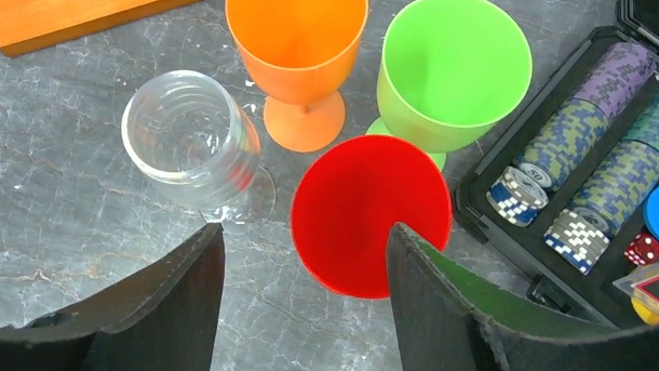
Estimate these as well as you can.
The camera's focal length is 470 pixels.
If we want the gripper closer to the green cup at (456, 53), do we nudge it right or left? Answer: right
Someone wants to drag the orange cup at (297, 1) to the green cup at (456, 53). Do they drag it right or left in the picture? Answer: right
